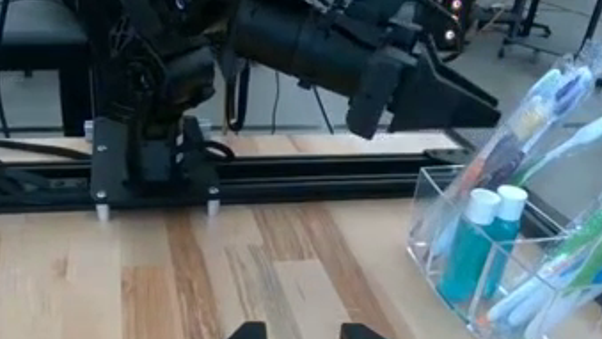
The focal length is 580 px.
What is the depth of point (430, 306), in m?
0.475
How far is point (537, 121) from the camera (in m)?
0.453
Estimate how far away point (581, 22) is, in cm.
480.2
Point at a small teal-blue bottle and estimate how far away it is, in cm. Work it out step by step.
Position in the image: (471, 245)
Edge pixels: (452, 304), (488, 191)
Span in the image = sqrt((488 - 452)**2 + (304 - 191)**2) = 119 px
Physical span ~ 9.6 cm
Distance from the camera = focal length * physical span / span in the image = 580 * 9.6 / 119 = 46.8 cm
